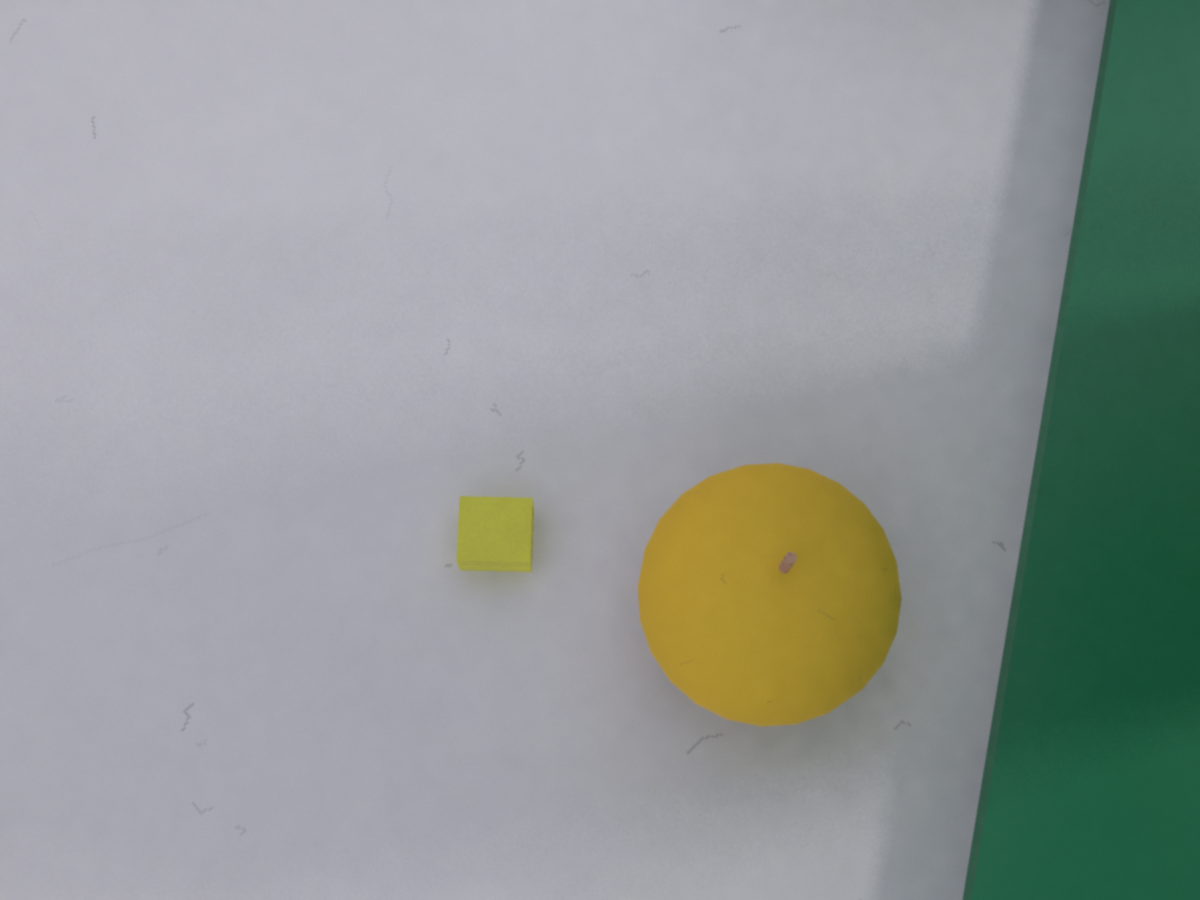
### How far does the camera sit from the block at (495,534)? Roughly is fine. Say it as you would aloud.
Fourteen inches

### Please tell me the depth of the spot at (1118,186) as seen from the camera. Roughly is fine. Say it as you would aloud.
Fifteen inches

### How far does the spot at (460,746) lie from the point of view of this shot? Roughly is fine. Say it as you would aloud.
Fourteen inches

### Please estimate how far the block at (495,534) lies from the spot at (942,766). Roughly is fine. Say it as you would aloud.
Five inches

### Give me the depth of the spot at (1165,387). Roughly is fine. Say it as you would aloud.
Fifteen inches

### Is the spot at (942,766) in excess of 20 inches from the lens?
No

